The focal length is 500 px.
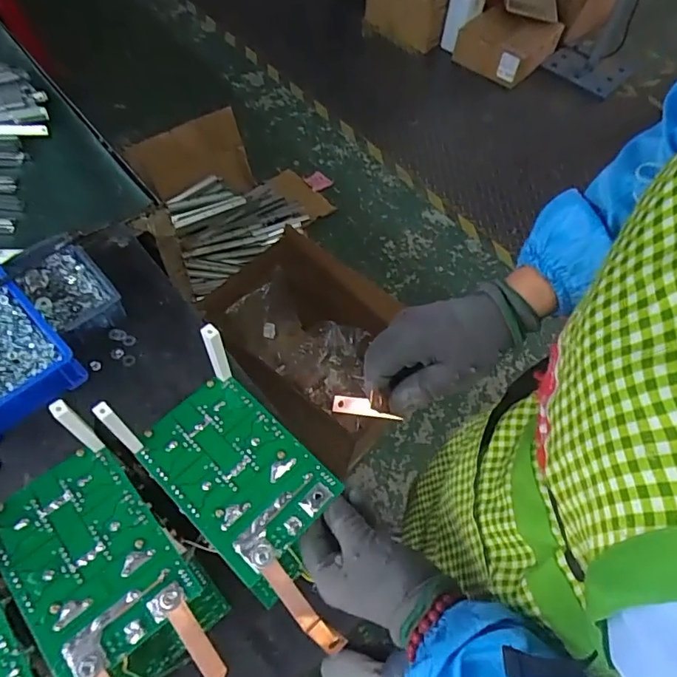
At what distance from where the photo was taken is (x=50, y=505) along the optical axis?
422mm

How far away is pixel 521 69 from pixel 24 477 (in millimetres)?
2295

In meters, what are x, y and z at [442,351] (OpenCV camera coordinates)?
(0.080, 0.010, 0.390)

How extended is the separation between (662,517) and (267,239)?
4.952 feet

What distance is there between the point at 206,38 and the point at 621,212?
2.299 m

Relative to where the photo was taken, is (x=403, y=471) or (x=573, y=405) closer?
(x=573, y=405)

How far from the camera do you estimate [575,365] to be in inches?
9.68

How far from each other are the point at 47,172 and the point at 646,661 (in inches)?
35.70

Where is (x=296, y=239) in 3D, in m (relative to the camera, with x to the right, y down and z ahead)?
(-0.102, -0.242, 1.236)

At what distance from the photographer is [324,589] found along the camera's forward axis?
399 millimetres

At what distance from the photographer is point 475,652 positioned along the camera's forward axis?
326 mm

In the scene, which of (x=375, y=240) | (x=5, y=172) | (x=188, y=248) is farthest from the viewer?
(x=375, y=240)

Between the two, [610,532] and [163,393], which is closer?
[610,532]

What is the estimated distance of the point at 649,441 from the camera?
0.184 meters

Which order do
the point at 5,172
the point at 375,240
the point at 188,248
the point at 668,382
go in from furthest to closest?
the point at 375,240
the point at 188,248
the point at 5,172
the point at 668,382

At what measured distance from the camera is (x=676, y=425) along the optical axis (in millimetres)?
175

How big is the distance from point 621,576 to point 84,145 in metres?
0.895

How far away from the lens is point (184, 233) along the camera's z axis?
1499 millimetres

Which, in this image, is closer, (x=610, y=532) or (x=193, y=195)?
(x=610, y=532)

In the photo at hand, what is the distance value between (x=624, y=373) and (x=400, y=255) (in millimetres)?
1499

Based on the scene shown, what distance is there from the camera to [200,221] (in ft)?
4.989

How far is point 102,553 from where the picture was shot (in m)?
0.407

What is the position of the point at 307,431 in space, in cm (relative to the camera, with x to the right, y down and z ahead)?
(-7.7, 23.1, 124.2)
